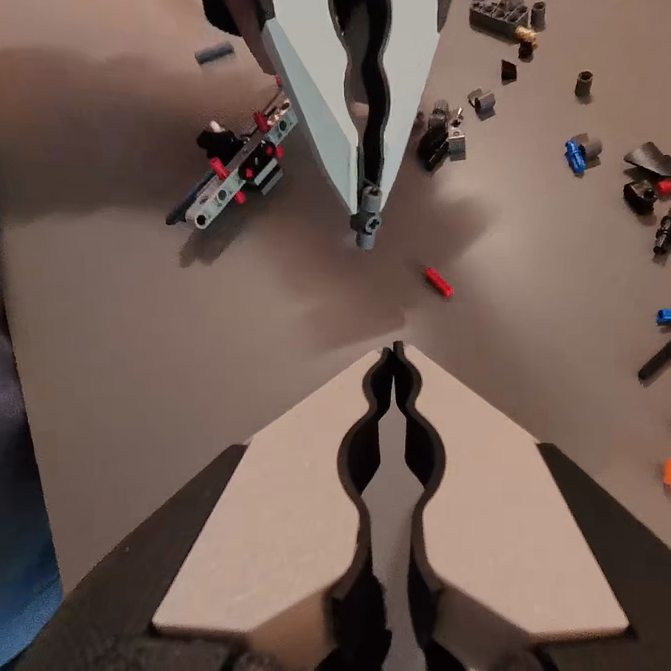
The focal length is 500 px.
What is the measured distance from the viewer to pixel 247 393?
0.214 metres

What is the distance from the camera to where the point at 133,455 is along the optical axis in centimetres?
21.3

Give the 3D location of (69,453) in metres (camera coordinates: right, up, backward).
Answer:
(-0.110, -0.053, -0.221)

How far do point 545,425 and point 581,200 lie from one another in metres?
0.108

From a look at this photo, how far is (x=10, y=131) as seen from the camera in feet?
1.131

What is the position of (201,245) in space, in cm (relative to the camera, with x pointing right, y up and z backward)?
(-6.3, 4.0, -26.2)

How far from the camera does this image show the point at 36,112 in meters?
0.349

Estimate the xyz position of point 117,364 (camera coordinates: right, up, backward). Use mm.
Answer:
(-96, -17, -238)

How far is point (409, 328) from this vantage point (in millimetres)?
210

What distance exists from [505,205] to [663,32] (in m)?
0.133

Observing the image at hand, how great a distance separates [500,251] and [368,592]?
15.0cm

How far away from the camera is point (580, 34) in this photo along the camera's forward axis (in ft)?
0.889

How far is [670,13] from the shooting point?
26.3cm

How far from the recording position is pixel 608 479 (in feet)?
0.524

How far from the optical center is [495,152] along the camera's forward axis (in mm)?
246
